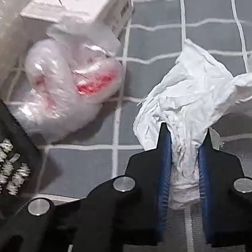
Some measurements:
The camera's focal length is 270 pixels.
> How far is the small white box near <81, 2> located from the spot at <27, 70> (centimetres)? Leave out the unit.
7.2
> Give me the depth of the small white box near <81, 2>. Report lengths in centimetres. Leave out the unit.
19.3
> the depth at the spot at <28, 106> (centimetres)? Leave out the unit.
16.8
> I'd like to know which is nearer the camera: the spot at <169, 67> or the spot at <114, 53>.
spot at <114, 53>
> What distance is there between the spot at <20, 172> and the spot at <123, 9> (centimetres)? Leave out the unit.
15.3
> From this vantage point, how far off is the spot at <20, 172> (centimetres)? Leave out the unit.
15.5
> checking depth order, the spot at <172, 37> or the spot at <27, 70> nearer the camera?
spot at <27, 70>
